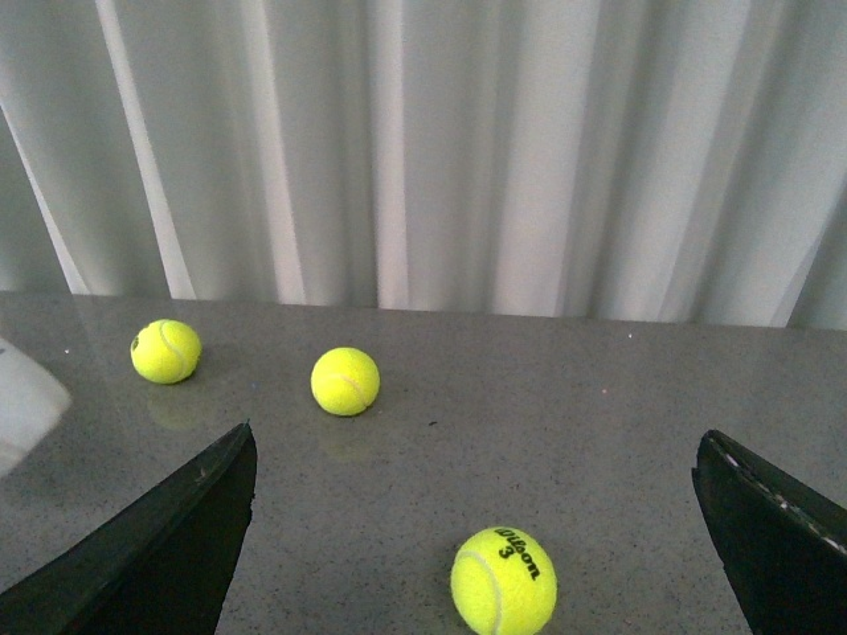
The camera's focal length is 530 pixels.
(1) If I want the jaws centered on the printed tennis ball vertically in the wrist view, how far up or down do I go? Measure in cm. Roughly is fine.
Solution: down: 21cm
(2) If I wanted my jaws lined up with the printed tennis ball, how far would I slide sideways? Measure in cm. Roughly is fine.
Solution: right: 4cm
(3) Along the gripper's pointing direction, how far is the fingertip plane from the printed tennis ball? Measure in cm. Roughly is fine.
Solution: about 11cm
